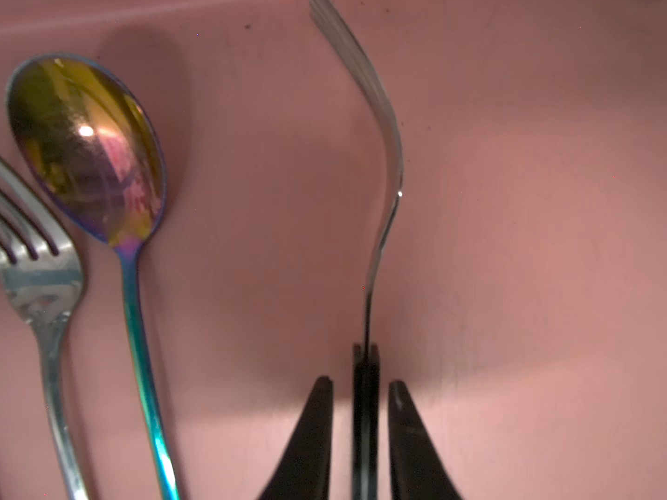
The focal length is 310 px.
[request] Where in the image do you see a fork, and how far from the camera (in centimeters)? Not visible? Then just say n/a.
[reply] (392, 131), 10.8 centimeters
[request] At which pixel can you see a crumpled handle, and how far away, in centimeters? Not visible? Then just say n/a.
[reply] n/a
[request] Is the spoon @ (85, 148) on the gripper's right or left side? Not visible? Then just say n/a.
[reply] left
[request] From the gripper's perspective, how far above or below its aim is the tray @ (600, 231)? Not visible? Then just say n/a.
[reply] Jog 3.3 centimeters up.
